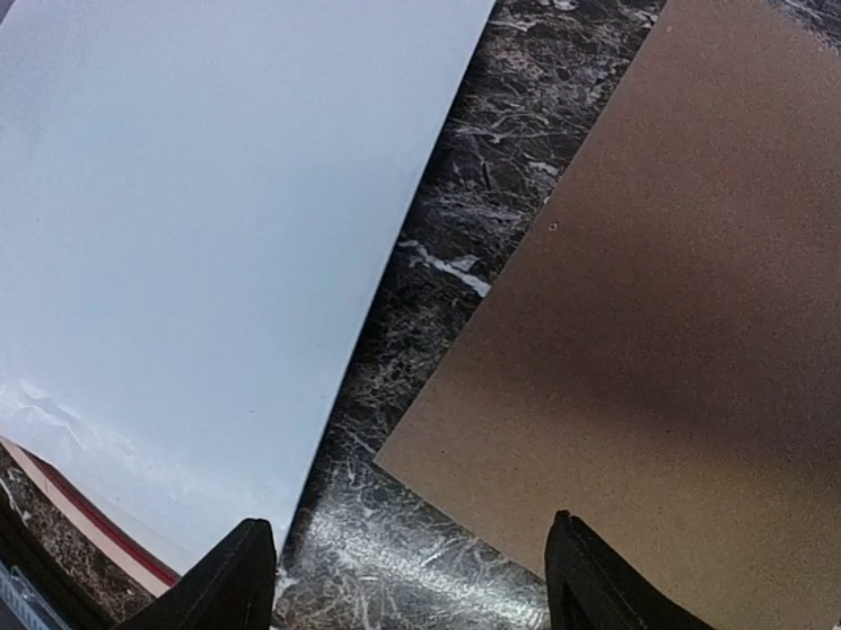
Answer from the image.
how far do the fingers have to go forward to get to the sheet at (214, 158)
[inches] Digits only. 8.7
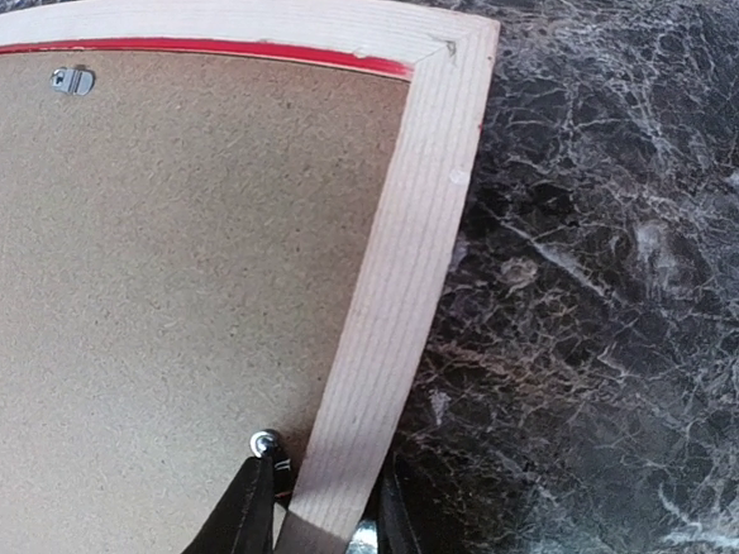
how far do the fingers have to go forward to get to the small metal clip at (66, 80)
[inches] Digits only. 2.6
